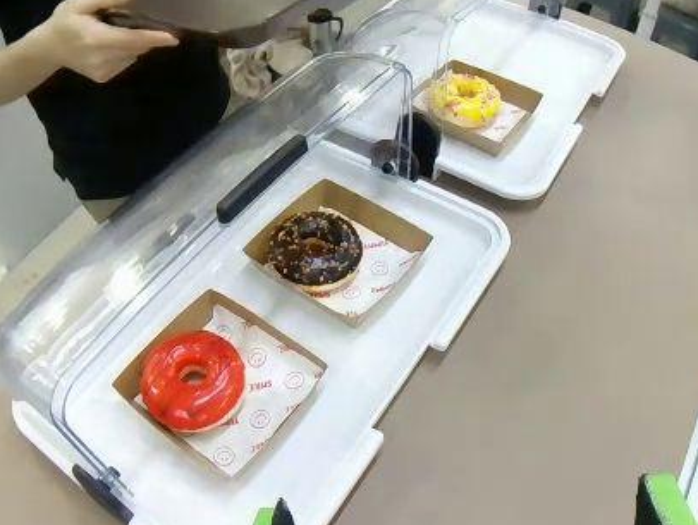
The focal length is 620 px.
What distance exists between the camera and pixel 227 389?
1.658ft

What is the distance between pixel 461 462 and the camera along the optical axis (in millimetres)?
498

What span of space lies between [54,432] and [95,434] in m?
0.039

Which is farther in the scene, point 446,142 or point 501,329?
point 446,142

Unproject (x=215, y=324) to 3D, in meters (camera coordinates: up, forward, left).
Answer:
(-0.056, 0.566, 0.124)

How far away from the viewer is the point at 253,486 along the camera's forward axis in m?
0.477

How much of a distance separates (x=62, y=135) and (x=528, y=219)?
665 mm

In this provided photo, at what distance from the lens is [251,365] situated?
54.6 centimetres

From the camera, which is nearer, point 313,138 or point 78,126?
point 313,138

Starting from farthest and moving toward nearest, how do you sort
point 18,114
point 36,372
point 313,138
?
1. point 18,114
2. point 313,138
3. point 36,372

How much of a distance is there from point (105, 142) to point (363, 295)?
511 mm

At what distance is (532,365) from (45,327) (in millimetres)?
417

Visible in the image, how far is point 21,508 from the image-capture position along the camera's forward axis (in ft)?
1.522

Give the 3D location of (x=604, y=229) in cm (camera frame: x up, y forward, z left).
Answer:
(4.1, 67.3, -29.1)

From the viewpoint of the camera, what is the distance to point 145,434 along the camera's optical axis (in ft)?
1.652

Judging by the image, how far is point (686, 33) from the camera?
219.9 cm

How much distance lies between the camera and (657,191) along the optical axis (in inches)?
28.32

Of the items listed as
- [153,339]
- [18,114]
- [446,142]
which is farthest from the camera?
[18,114]

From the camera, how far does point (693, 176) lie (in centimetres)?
74.2

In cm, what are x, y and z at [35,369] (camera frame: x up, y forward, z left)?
(-6.3, 36.1, 20.2)

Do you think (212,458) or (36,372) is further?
(212,458)

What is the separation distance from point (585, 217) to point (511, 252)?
0.374 ft

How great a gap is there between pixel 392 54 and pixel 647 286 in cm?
36.3
